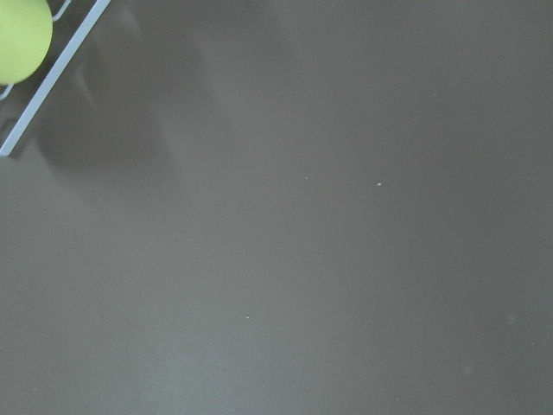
Question: What's the depth of the spot at (517, 302) in this frame?
1. 38.5 cm 2. 182.0 cm 3. 17.7 cm 4. 83.7 cm
Answer: 1

Question: What's the depth of the spot at (138, 301) in this frame?
1. 119.7 cm 2. 22.7 cm 3. 68.8 cm 4. 39.5 cm
Answer: 4

Question: What's the depth of the spot at (47, 77) in this frame?
1. 36.6 cm 2. 78.2 cm
Answer: 1

Question: What's the depth of the spot at (269, 376) in this frame?
1. 4.0 cm 2. 18.6 cm 3. 40.0 cm 4. 8.7 cm
Answer: 3

Question: What's the depth of the spot at (219, 75) in this frame?
1. 56.2 cm 2. 24.2 cm 3. 36.9 cm 4. 85.8 cm
Answer: 3

Question: What's the depth of the spot at (263, 16) in this frame?
1. 10.2 cm 2. 36.2 cm 3. 15.6 cm 4. 23.7 cm
Answer: 2

